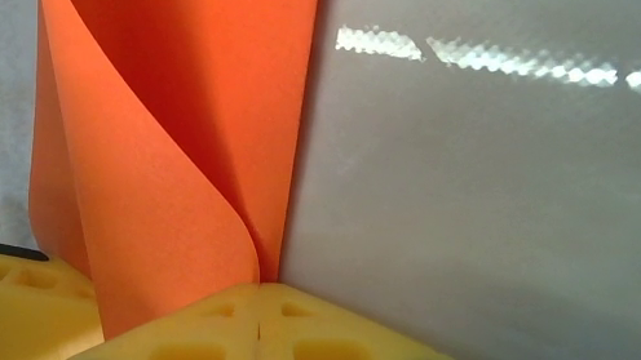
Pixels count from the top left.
gripper tip distance to the paper at <194, 88>:
4.2 cm
